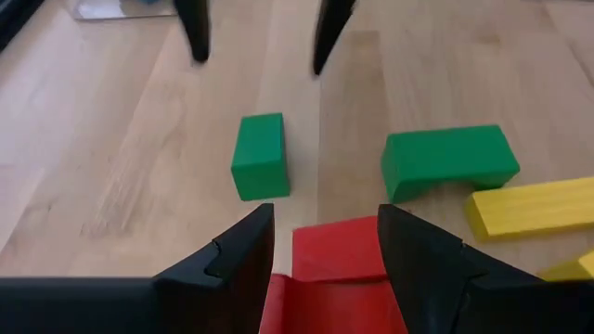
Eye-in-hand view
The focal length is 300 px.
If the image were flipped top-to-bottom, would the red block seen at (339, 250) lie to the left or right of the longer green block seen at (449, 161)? left
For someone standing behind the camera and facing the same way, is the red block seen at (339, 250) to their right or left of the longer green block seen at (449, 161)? left
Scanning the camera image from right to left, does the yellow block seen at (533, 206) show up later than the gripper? no
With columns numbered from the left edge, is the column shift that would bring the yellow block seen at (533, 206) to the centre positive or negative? negative
